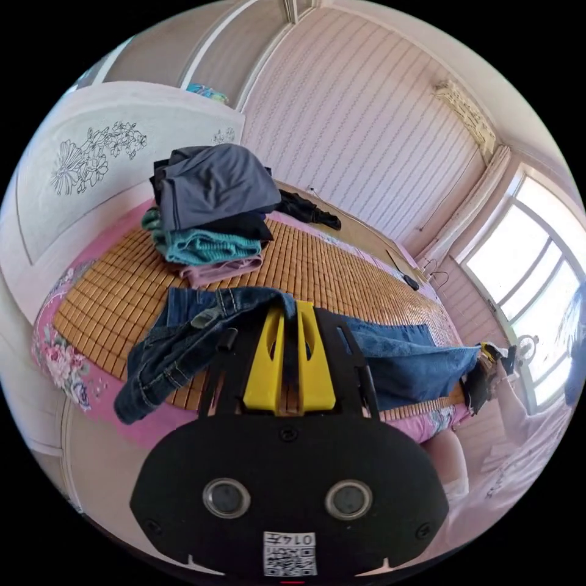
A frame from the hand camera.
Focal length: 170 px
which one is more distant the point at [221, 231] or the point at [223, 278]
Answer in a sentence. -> I'd go with the point at [223, 278].
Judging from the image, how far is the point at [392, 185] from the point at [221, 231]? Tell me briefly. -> Estimated: 229.8cm.
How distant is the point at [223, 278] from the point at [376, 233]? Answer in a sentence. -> The distance is about 199.9cm.
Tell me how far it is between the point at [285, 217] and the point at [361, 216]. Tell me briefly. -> Just about 148.0cm.
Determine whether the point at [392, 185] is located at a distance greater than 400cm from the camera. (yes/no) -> No.
